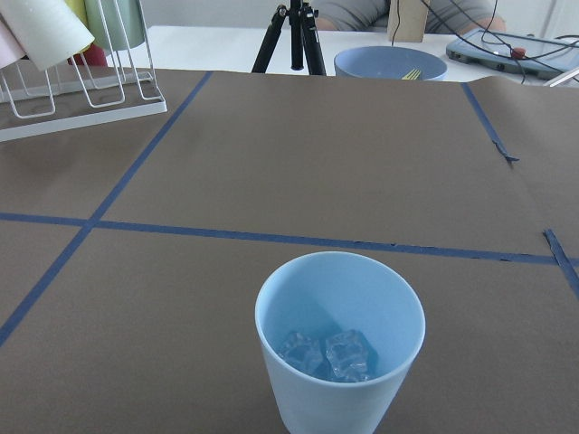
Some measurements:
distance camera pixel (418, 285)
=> 31.8 centimetres
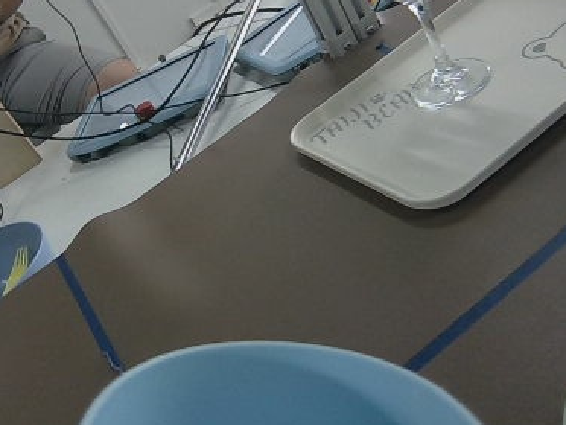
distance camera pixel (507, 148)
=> 50.9 centimetres
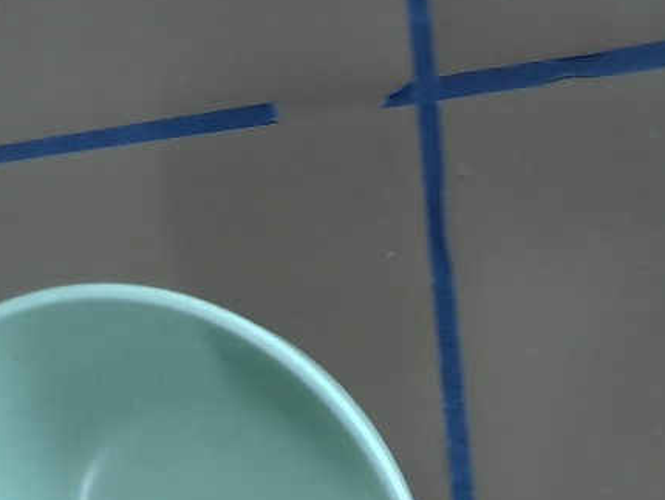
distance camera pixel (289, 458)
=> 18.9 centimetres
